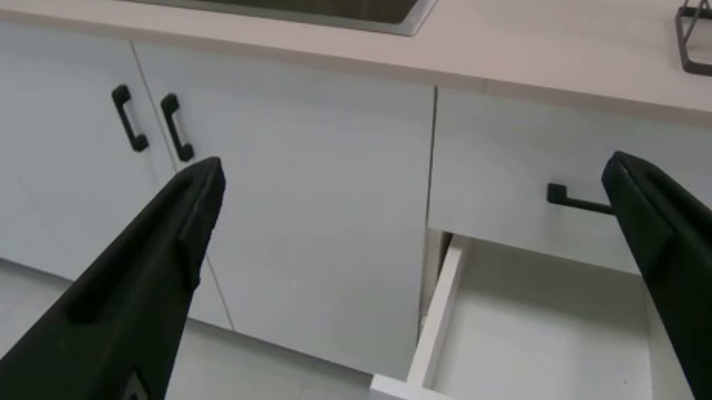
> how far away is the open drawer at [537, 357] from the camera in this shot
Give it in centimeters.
Depth: 68.6 centimeters.
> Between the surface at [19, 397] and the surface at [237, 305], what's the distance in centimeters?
Best guess: 87.4 centimeters.
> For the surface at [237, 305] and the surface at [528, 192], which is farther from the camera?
Farther: the surface at [237, 305]
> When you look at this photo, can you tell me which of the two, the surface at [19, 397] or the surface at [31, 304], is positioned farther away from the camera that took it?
The surface at [31, 304] is further.
